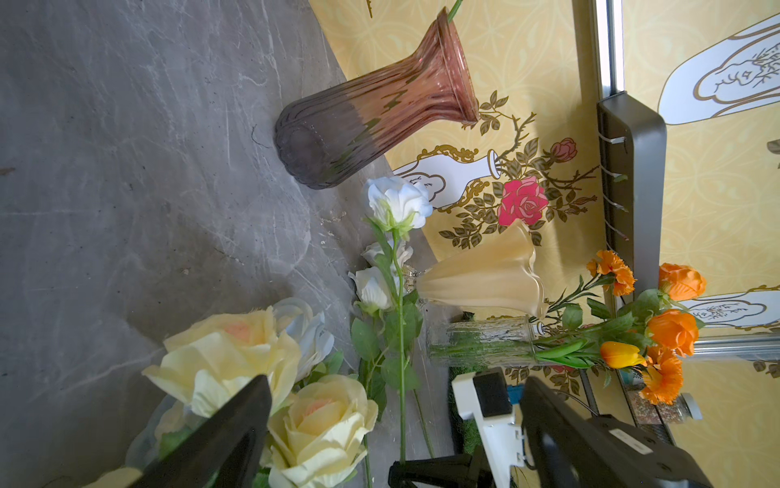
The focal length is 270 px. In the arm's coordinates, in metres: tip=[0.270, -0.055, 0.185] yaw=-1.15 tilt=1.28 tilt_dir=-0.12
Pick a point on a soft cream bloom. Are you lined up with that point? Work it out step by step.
Soft cream bloom: pixel (231, 348)
Where the gripper would land if lowered straight down: (151, 392)
Error right in the picture ≈ -0.001 m
Error up in the picture ≈ 0.019 m
Picture right, in the arm's axes = (cos(yaw), sin(yaw)) = (cos(-1.15), sin(-1.15)) = (0.408, -0.913)
Picture up, in the arm's axes = (-sin(yaw), cos(yaw)) = (0.913, 0.408)
Move = error right × picture right + error up × picture up = -0.001 × (0.408, -0.913) + 0.019 × (0.913, 0.408) = (0.017, 0.009) m
New position = tip + move = (0.270, -0.055) + (0.017, 0.009) = (0.287, -0.046) m
Length of the move = √(0.017² + 0.009²) = 0.019 m
Lined up (within 0.02 m)? 0.019 < 0.02, so yes
